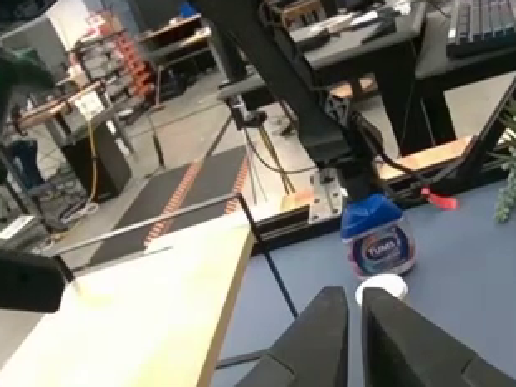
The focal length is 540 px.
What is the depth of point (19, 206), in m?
3.968
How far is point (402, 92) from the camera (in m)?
1.112
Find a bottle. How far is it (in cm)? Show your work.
Location: (375, 230)
Edges: (346, 246), (409, 226)
Apparent size = √((409 - 346)² + (246 - 226)²) = 66 px
Physical size ≈ 7.1 cm
Depth = focal length × physical size / apparent size = 540 × 7.1 / 66 = 58.1 cm
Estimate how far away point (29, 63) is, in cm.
32.3
